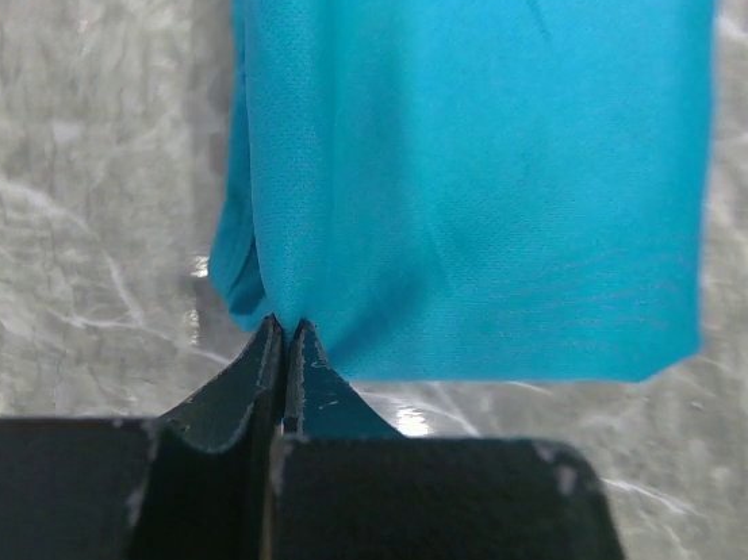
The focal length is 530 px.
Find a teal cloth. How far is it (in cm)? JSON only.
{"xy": [472, 121], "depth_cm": 19.5}
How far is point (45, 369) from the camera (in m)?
0.199
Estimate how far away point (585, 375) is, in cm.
22.1
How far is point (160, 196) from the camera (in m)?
0.200
